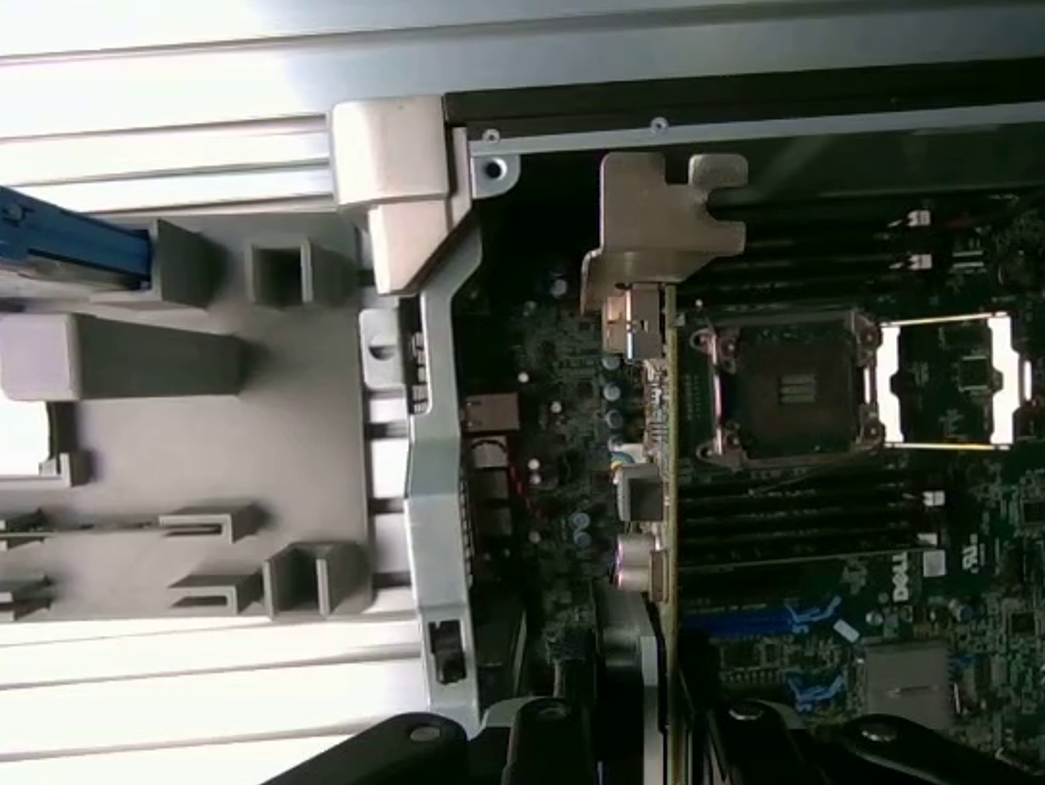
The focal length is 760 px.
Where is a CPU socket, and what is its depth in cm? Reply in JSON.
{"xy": [793, 377], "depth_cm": 37.8}
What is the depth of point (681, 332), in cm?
37.6
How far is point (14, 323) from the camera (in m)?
0.246
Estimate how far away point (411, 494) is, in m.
0.231
